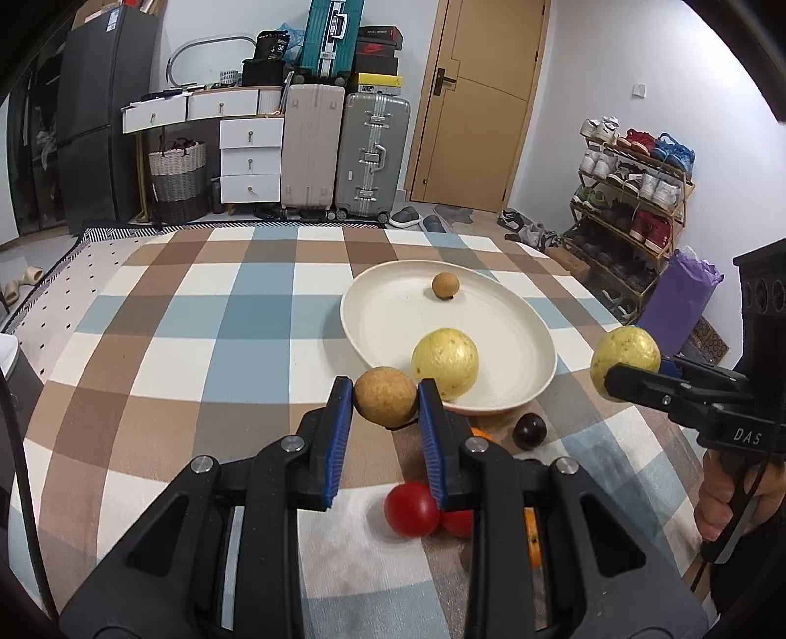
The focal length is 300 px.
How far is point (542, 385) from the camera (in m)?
0.210
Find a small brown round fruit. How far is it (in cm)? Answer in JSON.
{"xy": [384, 396], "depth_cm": 11.5}
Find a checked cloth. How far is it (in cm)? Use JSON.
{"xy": [197, 334], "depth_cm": 22.5}
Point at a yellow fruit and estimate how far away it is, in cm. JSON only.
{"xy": [445, 363], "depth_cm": 18.7}
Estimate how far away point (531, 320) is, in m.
0.285
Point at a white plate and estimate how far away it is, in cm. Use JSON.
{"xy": [378, 315], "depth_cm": 28.1}
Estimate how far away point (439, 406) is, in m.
0.102
